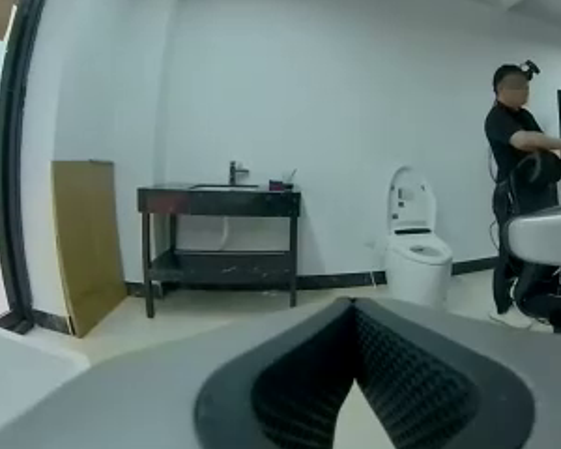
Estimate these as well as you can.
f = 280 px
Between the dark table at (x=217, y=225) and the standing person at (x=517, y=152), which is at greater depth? The dark table
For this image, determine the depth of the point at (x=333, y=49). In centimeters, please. About 186.7 cm
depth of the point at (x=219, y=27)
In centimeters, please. About 186.4 cm
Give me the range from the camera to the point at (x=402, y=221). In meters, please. About 2.008 m
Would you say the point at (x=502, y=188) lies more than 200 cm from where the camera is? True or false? False
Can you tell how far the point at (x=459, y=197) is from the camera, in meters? About 2.094 m
